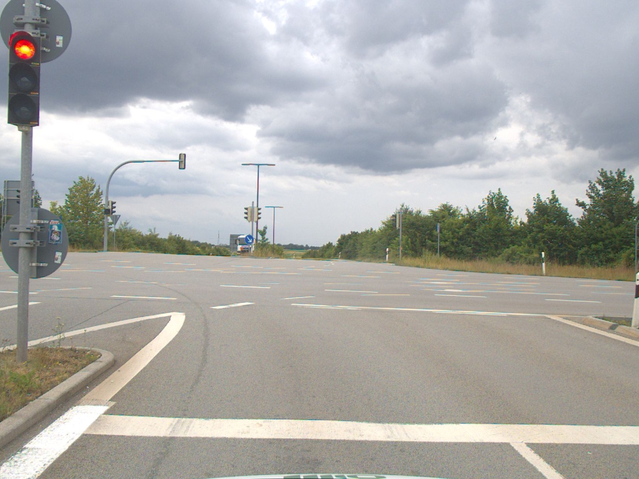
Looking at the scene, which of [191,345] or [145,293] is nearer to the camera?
[191,345]

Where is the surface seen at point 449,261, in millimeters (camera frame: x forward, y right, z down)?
(39576, 7902, 1264)

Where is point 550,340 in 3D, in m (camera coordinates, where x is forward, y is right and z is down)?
(10.18, 3.60, 1.51)

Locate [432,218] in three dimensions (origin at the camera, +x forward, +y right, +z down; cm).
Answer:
(4909, 855, -148)

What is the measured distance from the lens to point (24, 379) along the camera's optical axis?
5614 millimetres

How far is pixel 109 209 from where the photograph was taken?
43169mm

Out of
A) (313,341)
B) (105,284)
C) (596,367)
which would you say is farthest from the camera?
(105,284)

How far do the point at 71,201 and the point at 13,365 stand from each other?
44.2 metres

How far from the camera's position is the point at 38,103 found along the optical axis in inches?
258

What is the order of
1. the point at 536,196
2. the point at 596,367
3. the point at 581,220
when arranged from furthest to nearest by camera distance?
1. the point at 536,196
2. the point at 581,220
3. the point at 596,367

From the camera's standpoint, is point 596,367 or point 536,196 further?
point 536,196

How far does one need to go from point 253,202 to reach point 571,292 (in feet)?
88.1

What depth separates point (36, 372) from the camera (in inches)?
247

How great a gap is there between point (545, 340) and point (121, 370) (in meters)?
6.54

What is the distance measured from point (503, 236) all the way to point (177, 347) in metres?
40.5

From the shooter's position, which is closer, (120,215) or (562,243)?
(562,243)

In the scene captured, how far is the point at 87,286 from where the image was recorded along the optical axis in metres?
16.1

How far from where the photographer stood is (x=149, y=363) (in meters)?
7.43

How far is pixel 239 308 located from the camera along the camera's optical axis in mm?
13052

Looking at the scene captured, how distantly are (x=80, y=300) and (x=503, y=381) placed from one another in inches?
364

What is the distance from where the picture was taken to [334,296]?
16032 millimetres

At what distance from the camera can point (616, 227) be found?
4132 centimetres

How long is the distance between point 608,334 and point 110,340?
8062 millimetres
